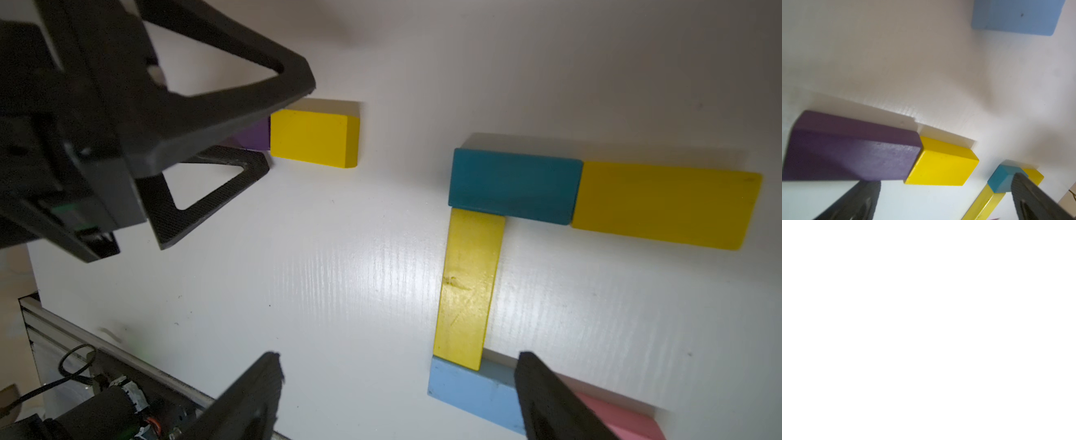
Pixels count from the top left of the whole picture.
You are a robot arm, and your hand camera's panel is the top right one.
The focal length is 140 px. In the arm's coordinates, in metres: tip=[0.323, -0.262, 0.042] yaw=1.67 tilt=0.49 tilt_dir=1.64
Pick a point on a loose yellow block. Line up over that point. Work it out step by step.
Loose yellow block: at (941, 165)
Where the gripper would land: (940, 168)
Offset right in the picture ≈ 0.001 m
Offset up in the picture ≈ 0.003 m
Picture right, in the arm's axes = (cos(yaw), sin(yaw)) = (cos(1.67), sin(1.67)) = (-0.099, 0.995)
Picture up, in the arm's axes = (-sin(yaw), cos(yaw)) = (-0.995, -0.099)
Move = offset right · picture right + offset up · picture up = 0.001 · (-0.099, 0.995) + 0.003 · (-0.995, -0.099) = (-0.003, 0.001) m
New position = tip + move = (0.323, -0.262) + (-0.003, 0.001) = (0.320, -0.261) m
Length of the move = √((-0.003)² + 0.001²) = 0.003 m
Already lined up (within 0.02 m)? 0.003 < 0.02, so yes
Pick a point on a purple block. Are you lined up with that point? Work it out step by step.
Purple block: at (851, 151)
Where the gripper would land: (940, 168)
Offset right in the picture ≈ -0.047 m
Offset up in the picture ≈ 0.036 m
Picture right, in the arm's axes = (cos(yaw), sin(yaw)) = (cos(1.67), sin(1.67)) = (-0.099, 0.995)
Picture up, in the arm's axes = (-sin(yaw), cos(yaw)) = (-0.995, -0.099)
Move = offset right · picture right + offset up · picture up = -0.047 · (-0.099, 0.995) + 0.036 · (-0.995, -0.099) = (-0.031, -0.050) m
New position = tip + move = (0.323, -0.262) + (-0.031, -0.050) = (0.292, -0.312) m
Length of the move = √((-0.031)² + (-0.050)²) = 0.059 m
Lined up (within 0.02 m)? 0.059 ≥ 0.02, so no
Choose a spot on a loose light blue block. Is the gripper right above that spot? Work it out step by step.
Loose light blue block: at (1017, 7)
Where the gripper would land: (940, 168)
Offset right in the picture ≈ 0.048 m
Offset up in the picture ≈ 0.098 m
Picture right, in the arm's axes = (cos(yaw), sin(yaw)) = (cos(1.67), sin(1.67)) = (-0.099, 0.995)
Picture up, in the arm's axes = (-sin(yaw), cos(yaw)) = (-0.995, -0.099)
Move = offset right · picture right + offset up · picture up = 0.048 · (-0.099, 0.995) + 0.098 · (-0.995, -0.099) = (-0.102, 0.038) m
New position = tip + move = (0.323, -0.262) + (-0.102, 0.038) = (0.221, -0.224) m
Length of the move = √((-0.102)² + 0.038²) = 0.109 m
Lined up (within 0.02 m)? 0.109 ≥ 0.02, so no
